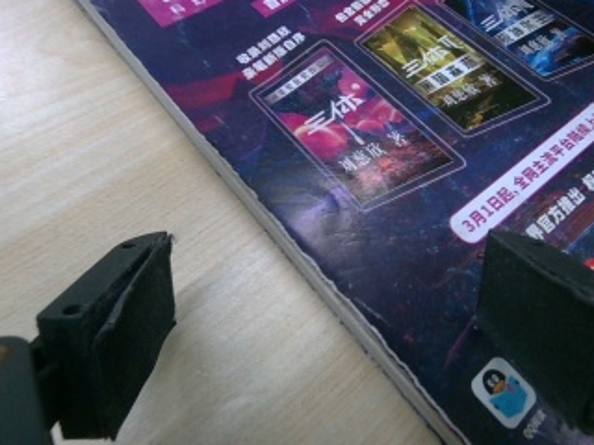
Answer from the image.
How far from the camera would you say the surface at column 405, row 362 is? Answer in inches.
Depth: 3.7 in.
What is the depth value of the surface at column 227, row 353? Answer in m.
0.104 m or so.
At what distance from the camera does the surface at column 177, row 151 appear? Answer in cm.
Approximately 13.1 cm.
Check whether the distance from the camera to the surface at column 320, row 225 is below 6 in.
Yes
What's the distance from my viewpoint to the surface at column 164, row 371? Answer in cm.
Looks like 10.1 cm.
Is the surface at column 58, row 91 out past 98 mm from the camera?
Yes
